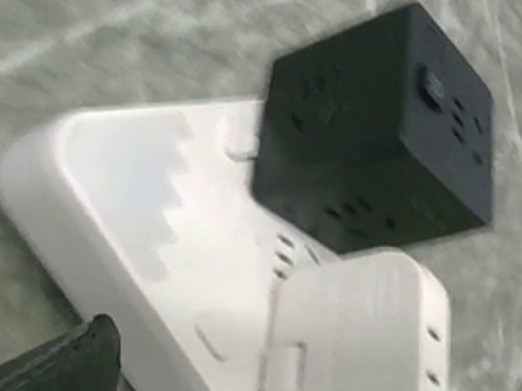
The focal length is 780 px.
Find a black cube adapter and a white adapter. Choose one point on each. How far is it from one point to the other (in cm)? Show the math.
Black cube adapter: at (374, 129), depth ≈ 22.9 cm
White adapter: at (350, 368), depth ≈ 21.9 cm
Gap in the image plane ≈ 6.9 cm
Depth gap = 22.9 - 21.9 = 1.0 cm
Distance = sqrt(gap in the image plane^2 + depth gap^2) = sqrt(6.9^2 + 1.0^2) = 7.0 cm
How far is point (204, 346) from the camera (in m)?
0.223
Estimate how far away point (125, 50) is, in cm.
28.2
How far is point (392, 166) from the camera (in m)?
0.227
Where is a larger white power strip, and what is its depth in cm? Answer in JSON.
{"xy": [119, 237], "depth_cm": 20.7}
